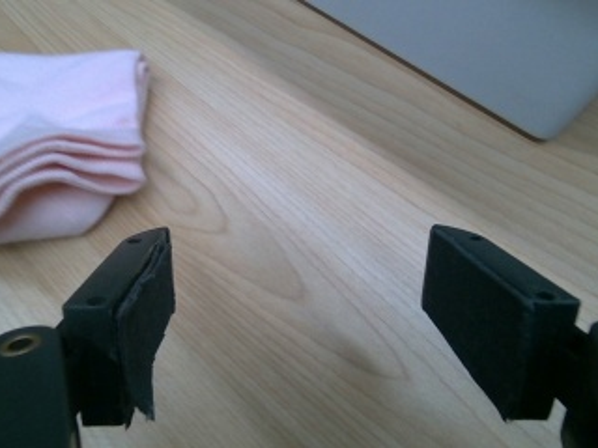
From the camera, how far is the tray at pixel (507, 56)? 6.3 in
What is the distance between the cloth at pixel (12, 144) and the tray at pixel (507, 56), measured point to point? 7.1 in
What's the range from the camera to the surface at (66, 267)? 5.2 in
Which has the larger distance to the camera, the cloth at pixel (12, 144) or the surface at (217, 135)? The surface at (217, 135)
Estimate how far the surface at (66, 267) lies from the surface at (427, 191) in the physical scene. 5.3 in
